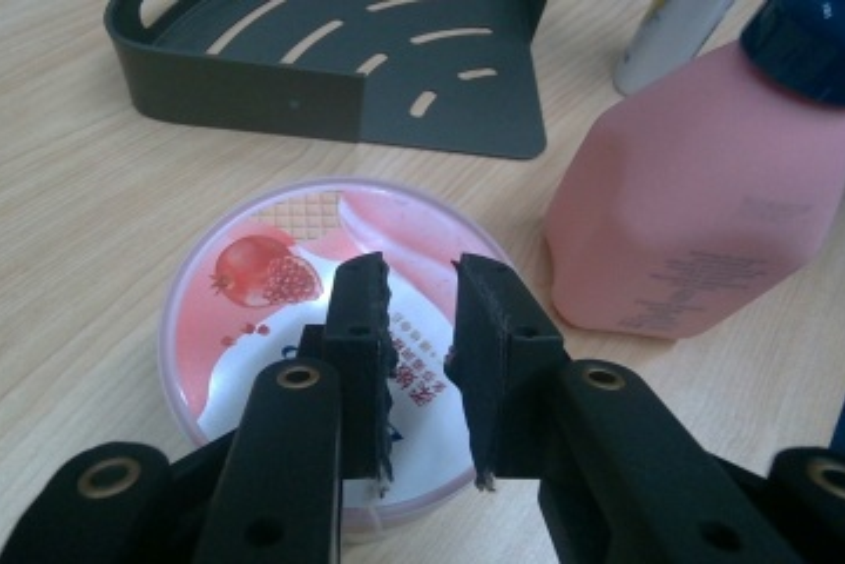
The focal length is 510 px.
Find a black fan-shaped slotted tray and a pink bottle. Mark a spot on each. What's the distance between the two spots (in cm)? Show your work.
Black fan-shaped slotted tray: pixel (404, 74), depth ~ 29.3 cm
Pink bottle: pixel (695, 200), depth ~ 15.1 cm
Gap across the image ~ 12.4 cm
Depth gap = 29.3 - 15.1 = 14.2 cm
Straight-line distance = sqrt(gap across the image**2 + depth gap**2) = sqrt(12.4**2 + 14.2**2) = 18.9 cm
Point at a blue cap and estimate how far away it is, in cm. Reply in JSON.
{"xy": [806, 36], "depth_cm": 12.5}
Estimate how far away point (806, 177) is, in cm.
14.1
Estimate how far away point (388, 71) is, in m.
0.292
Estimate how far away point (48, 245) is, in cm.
21.4
